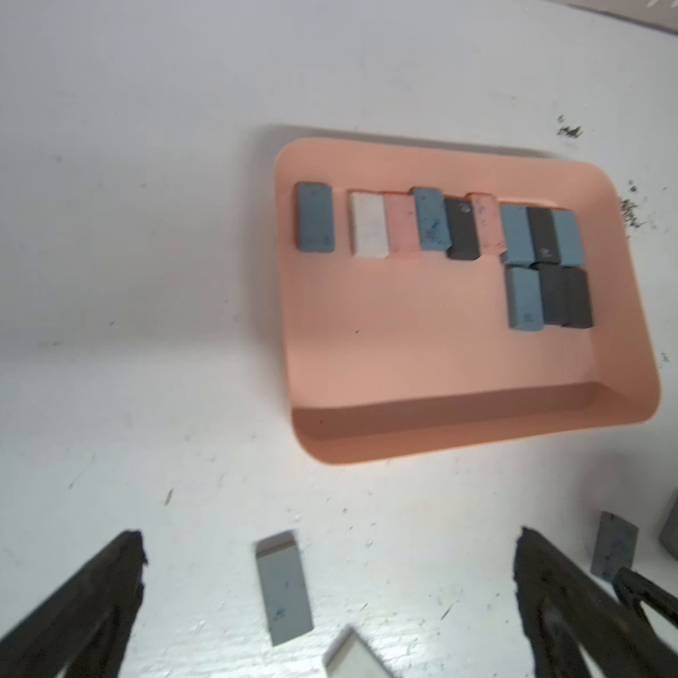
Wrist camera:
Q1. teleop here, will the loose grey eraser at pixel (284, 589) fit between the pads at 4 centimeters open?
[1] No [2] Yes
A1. 2

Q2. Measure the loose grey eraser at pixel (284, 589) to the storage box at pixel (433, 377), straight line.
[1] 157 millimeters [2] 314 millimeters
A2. 1

